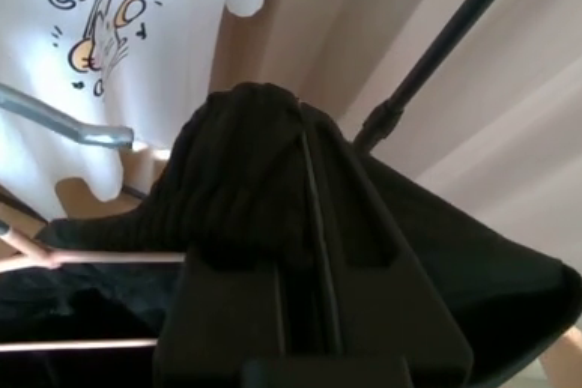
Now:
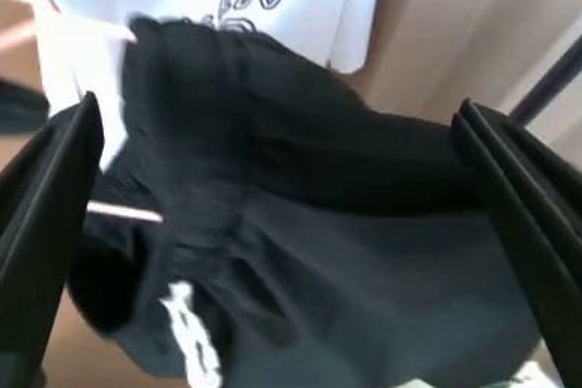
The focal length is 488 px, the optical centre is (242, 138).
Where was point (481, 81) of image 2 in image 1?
[382, 5]
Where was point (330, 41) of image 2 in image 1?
out of view
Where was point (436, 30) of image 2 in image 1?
out of view
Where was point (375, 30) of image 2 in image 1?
out of view
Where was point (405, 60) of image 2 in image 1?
out of view
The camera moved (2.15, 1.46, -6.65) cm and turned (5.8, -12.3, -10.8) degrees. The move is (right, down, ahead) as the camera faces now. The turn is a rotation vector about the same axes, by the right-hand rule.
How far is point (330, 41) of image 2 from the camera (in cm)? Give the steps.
Same point in image 1: out of view, so can't triangulate
Depth ≈ 78.5 cm
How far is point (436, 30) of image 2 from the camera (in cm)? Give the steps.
Same point in image 1: out of view, so can't triangulate
Depth ≈ 78.1 cm
